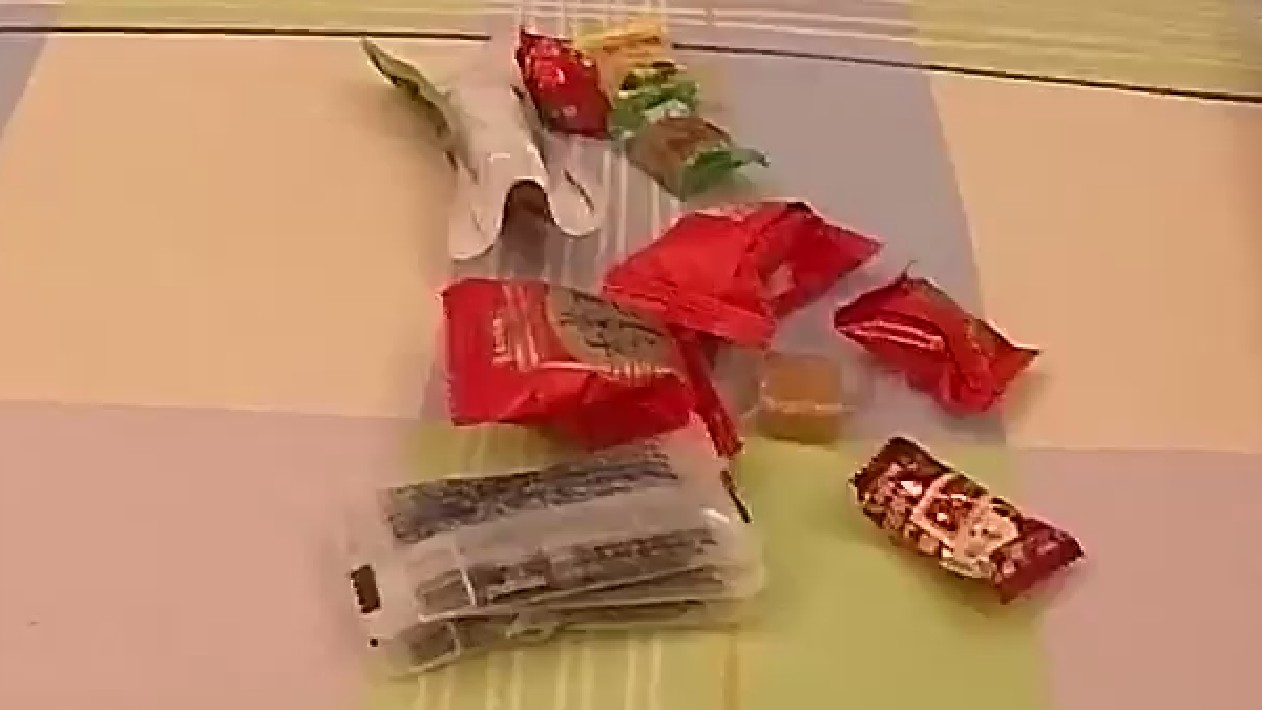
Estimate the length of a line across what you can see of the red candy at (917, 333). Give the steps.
Actual span ≈ 4.5 cm
Opposite edges: (859, 296), (1006, 391)
Span in pixels = √((1006 - 859)² + (391 - 296)²) = 175 px
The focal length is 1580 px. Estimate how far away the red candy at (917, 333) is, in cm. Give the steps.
Distance = focal length × actual span / span in pixels = 1580 × 4.5 / 175 = 40.6 cm
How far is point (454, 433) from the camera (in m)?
0.383
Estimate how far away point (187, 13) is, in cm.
50.0
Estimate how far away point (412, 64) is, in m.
0.452
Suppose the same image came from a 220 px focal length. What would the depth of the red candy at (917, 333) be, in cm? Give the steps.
Distance = focal length × actual span / span in pixels = 220 × 4.5 / 175 = 5.7 cm
